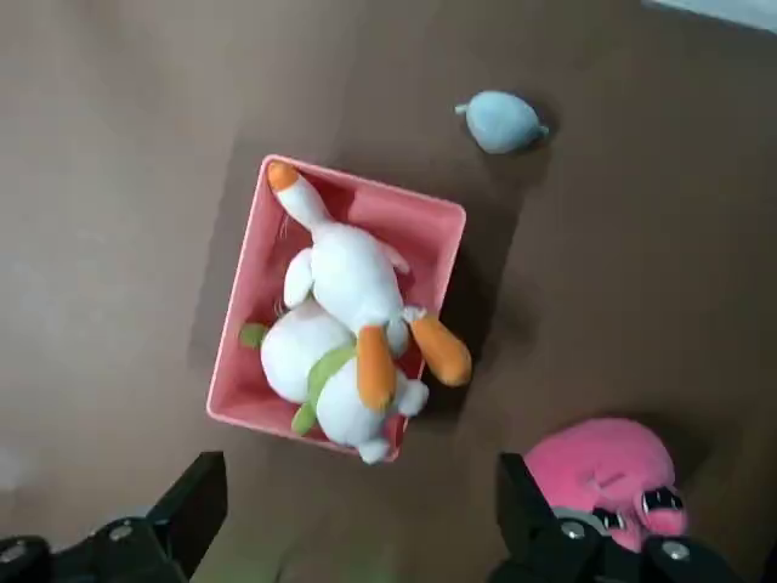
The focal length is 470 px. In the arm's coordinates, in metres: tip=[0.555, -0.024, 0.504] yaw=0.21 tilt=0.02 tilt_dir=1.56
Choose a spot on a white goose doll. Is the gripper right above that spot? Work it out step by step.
White goose doll: at (308, 349)
Where the gripper would land: (382, 309)
Error right in the picture ≈ -0.087 m
Error up in the picture ≈ -0.050 m
Picture right, in the arm's axes = (cos(yaw), sin(yaw)) = (cos(0.21), sin(0.21)) = (0.978, 0.208)
Picture up, in the arm's axes = (-sin(yaw), cos(yaw)) = (-0.208, 0.978)
Move = error right * picture right + error up * picture up = -0.087 * (0.978, 0.208) + (-0.050) * (-0.208, 0.978) = (-0.075, -0.067) m
New position = tip + move = (0.555, -0.024) + (-0.075, -0.067) = (0.480, -0.091) m
Distance to move = sqrt((-0.075)^2 + (-0.067)^2) = 0.101 m
Lined up (within 0.02 m)? 0.101 >= 0.02, so no
